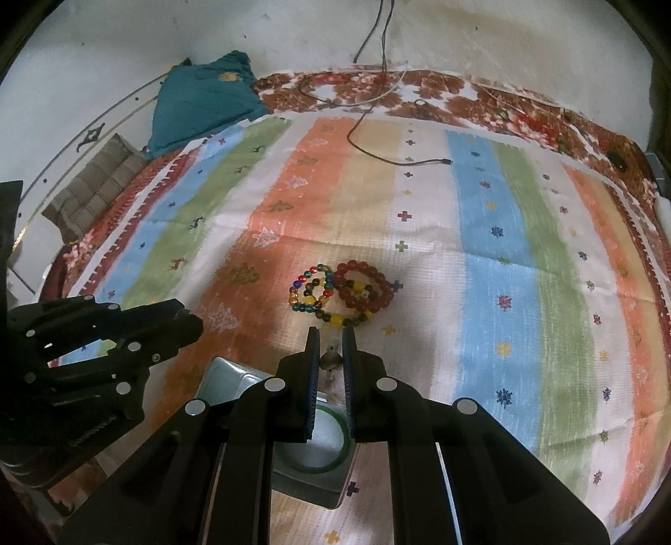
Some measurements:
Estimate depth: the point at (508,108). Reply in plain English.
In camera coordinates, the point at (508,108) has a depth of 0.53 m.

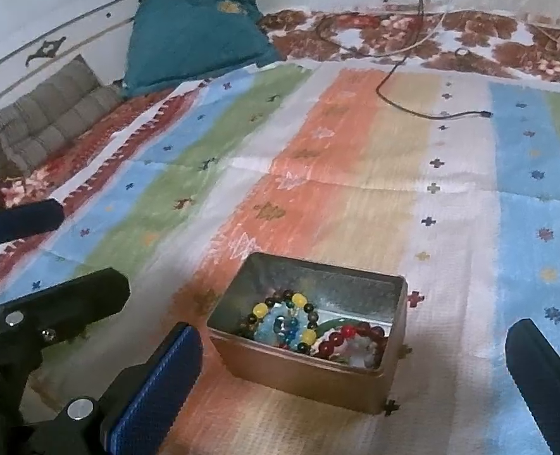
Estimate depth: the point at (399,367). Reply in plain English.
In camera coordinates, the point at (399,367) has a depth of 0.30 m.

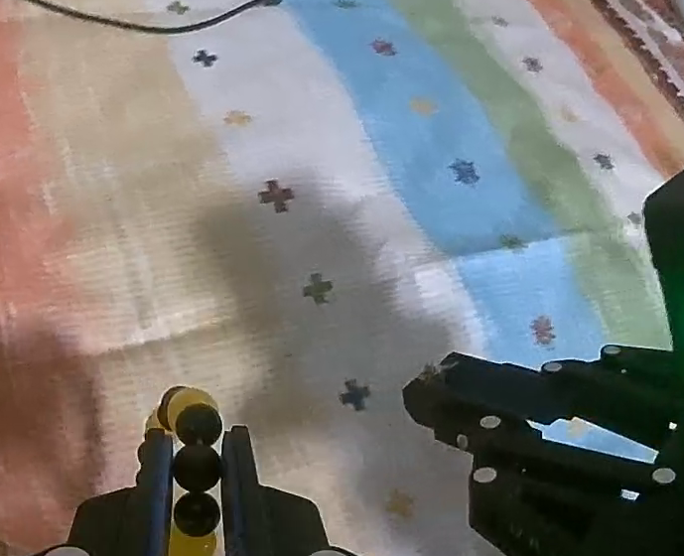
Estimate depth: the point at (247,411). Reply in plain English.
In camera coordinates, the point at (247,411) has a depth of 0.26 m.

